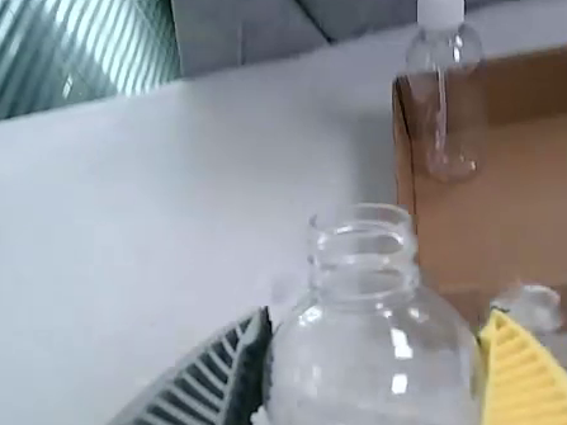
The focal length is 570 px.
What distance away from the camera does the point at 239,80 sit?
0.473m

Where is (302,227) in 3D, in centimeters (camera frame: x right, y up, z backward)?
(1.2, -1.0, -37.1)

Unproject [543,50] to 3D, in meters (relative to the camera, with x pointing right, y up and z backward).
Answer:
(0.154, 0.096, -0.333)

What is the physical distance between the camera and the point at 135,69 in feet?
3.564

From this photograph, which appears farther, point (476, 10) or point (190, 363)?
point (476, 10)

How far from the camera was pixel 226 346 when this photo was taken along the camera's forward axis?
10.9cm

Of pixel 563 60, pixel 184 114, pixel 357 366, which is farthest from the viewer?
pixel 184 114

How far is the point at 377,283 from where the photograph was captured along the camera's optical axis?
10.7cm

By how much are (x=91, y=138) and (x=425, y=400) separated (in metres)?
0.440

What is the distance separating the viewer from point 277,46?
0.456m

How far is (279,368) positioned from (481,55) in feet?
0.828

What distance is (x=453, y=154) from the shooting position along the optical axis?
0.346 m

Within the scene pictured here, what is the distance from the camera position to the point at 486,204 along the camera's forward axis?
336 mm

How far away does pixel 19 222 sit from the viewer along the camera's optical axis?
451 millimetres

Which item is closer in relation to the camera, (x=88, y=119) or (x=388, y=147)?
(x=388, y=147)

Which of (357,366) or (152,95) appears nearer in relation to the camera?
(357,366)

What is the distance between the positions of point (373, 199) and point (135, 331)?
0.172m

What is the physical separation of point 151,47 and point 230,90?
2.431 ft

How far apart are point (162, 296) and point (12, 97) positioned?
22.71 inches

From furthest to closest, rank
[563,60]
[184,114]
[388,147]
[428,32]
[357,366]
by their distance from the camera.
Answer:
[184,114] → [388,147] → [563,60] → [428,32] → [357,366]

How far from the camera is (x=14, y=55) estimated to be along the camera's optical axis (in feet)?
2.713

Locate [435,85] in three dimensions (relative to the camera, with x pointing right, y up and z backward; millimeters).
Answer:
(82, 68, -304)

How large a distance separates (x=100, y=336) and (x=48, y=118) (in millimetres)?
241
